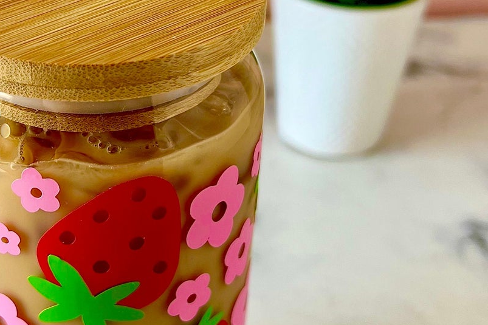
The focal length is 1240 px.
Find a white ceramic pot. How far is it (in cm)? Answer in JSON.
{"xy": [337, 68], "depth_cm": 44.9}
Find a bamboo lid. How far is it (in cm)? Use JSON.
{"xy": [93, 34], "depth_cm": 24.8}
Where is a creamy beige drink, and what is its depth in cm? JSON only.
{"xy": [97, 221], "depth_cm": 25.5}
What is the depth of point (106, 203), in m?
0.254
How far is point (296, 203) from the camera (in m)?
0.444
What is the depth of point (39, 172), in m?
0.256
